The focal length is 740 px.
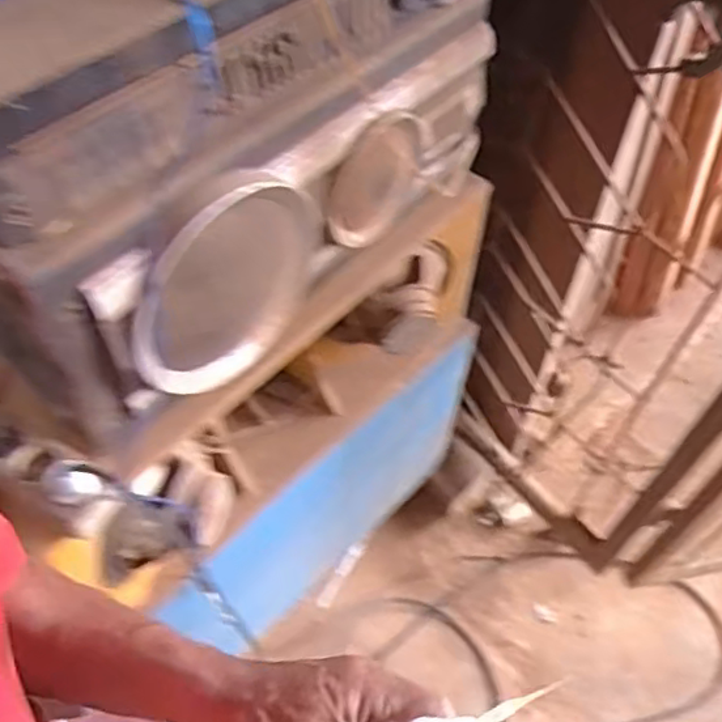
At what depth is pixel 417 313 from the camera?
1002 mm

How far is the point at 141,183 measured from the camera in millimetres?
558

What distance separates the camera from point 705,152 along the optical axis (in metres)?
1.66

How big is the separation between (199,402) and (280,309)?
0.421 ft

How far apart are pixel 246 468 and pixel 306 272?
1.059ft

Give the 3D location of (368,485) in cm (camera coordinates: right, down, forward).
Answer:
(1.3, 23.1, 139.4)

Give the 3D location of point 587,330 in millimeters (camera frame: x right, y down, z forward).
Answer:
(618, -85, 2024)

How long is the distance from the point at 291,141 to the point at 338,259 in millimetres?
192

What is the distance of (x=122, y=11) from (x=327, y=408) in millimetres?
740

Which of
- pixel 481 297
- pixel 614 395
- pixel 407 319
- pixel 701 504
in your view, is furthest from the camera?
pixel 614 395

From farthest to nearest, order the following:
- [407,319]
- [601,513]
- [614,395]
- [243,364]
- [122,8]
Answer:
[614,395] → [601,513] → [407,319] → [243,364] → [122,8]

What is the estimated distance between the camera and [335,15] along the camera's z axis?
0.61 metres

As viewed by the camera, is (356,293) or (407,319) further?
(407,319)

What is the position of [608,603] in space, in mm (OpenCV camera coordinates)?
(513, 501, 1568)

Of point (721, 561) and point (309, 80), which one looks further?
point (721, 561)

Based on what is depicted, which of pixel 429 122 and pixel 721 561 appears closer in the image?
pixel 429 122

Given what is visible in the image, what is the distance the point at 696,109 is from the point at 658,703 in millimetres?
1212

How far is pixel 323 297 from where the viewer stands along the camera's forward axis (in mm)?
842

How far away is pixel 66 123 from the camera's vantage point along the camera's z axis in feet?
1.61

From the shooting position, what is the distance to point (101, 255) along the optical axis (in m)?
0.57

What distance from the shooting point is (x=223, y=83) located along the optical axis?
0.57 m

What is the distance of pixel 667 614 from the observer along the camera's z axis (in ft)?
5.15

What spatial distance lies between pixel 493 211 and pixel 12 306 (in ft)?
2.77
